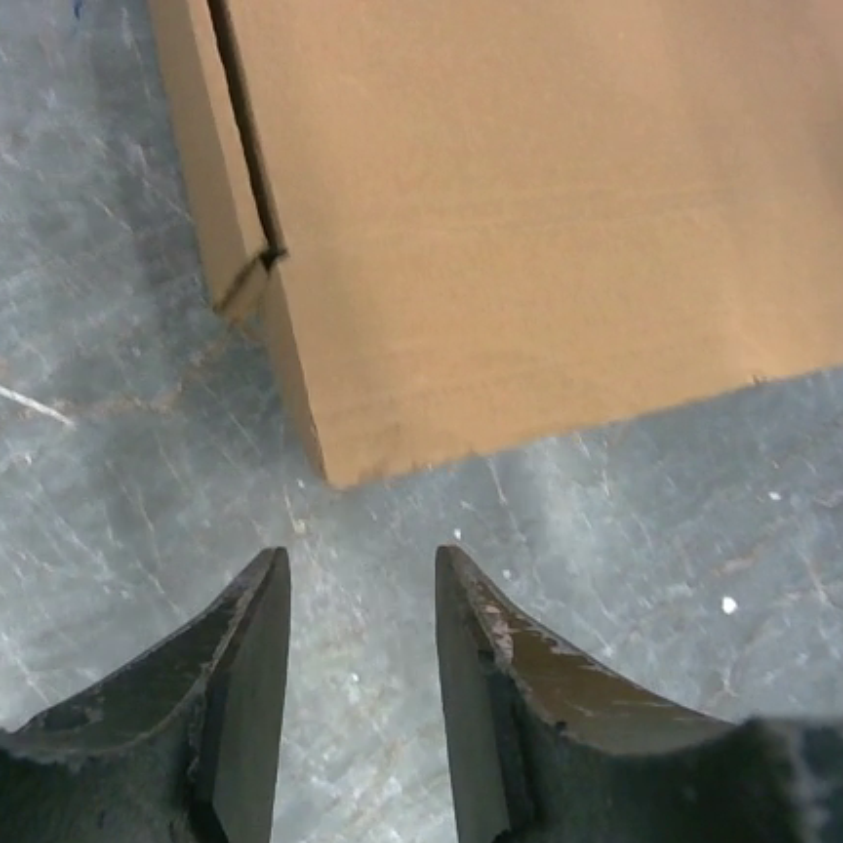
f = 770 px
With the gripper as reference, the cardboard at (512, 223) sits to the right.
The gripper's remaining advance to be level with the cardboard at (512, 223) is 11.0cm.
